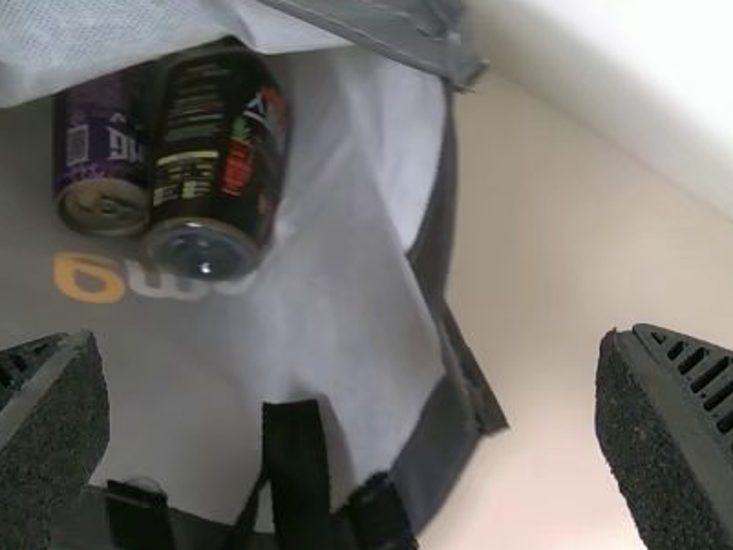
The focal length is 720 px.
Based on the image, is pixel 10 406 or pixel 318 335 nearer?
pixel 10 406

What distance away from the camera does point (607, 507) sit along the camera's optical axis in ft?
1.110

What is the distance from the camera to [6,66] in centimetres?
20.7

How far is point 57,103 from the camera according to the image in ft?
1.404

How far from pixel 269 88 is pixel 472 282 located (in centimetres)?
16.3

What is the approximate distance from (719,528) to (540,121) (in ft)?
1.363

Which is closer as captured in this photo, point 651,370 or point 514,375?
point 651,370

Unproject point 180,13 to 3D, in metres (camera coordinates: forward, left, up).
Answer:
(0.197, 0.050, 0.070)

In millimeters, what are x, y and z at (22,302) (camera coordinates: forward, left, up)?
(363, 170, -14)

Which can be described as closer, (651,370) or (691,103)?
(651,370)

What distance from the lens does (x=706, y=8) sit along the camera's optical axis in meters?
0.335

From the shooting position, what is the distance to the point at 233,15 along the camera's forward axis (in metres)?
0.199

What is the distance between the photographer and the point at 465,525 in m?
0.341

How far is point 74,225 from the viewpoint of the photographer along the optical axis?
0.409 metres

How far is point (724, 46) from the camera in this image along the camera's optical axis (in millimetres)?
342

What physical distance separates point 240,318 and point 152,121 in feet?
0.410

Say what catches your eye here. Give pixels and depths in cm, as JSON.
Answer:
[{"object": "purple can", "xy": [106, 150], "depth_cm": 40.2}, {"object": "black container", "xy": [218, 150], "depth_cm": 39.1}]

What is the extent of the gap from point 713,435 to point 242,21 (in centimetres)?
16.6
